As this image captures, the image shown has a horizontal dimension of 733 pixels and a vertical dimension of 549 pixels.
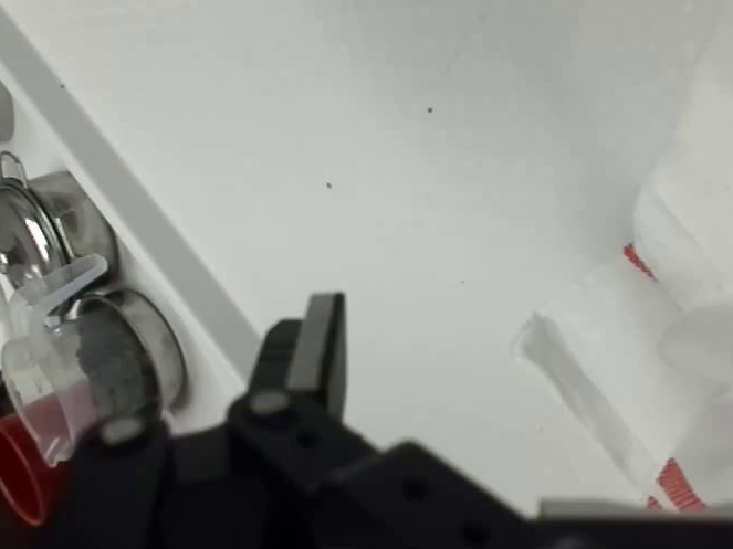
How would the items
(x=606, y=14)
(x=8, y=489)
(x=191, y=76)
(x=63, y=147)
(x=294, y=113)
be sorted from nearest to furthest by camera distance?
(x=606, y=14), (x=294, y=113), (x=191, y=76), (x=63, y=147), (x=8, y=489)

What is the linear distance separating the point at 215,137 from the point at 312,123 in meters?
0.078

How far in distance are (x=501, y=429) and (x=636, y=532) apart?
282 mm

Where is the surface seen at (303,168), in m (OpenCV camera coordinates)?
(-0.030, -0.051, 0.387)

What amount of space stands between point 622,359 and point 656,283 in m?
0.037

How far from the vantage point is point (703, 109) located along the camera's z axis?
0.242m

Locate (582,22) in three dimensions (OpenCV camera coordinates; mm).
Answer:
(71, -83, 259)

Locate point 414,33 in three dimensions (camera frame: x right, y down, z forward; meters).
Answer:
(0.018, -0.093, 0.309)

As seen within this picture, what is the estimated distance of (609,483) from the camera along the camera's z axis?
1.083ft

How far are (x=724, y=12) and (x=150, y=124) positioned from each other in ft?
1.077

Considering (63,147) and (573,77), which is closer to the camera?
(573,77)

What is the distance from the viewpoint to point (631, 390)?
11.92 inches

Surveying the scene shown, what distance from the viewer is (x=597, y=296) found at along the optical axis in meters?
0.297

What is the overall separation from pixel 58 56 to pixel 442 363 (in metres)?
0.313

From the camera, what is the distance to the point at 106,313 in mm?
539

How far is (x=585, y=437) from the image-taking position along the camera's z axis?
329mm

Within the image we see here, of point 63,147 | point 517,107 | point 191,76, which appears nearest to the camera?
point 517,107

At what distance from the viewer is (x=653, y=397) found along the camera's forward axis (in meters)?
0.297

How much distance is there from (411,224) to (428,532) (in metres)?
0.270

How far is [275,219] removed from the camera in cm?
41.7

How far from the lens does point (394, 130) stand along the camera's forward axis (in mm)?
336

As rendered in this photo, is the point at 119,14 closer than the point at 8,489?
Yes

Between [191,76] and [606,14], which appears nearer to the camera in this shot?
[606,14]
